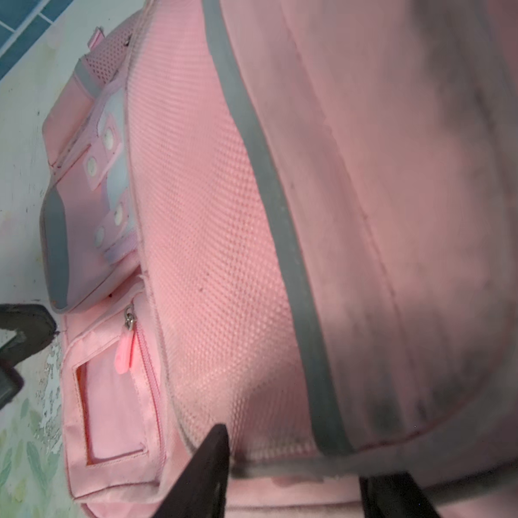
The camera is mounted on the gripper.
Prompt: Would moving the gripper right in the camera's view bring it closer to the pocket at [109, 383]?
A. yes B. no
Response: B

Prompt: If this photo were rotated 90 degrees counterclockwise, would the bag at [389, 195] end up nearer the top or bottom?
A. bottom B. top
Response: B

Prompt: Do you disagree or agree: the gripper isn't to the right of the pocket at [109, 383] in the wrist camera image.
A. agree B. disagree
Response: B

